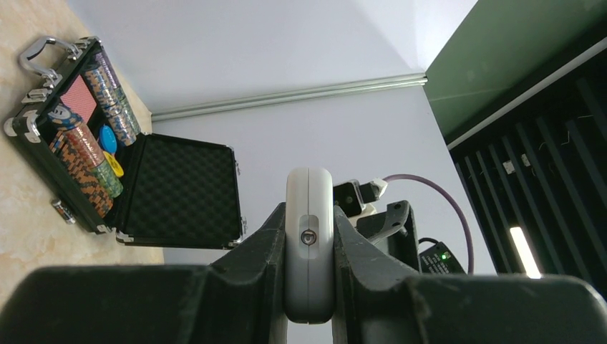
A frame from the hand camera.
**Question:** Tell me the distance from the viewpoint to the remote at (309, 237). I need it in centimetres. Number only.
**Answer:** 10.2

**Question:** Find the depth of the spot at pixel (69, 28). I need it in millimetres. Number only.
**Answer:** 536

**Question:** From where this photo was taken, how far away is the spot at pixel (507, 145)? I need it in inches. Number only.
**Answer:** 86.8

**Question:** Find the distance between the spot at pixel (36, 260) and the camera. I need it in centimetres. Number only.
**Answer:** 36.3

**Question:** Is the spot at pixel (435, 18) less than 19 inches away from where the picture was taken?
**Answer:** Nope.

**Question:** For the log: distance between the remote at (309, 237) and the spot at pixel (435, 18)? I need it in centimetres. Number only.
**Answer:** 93.9

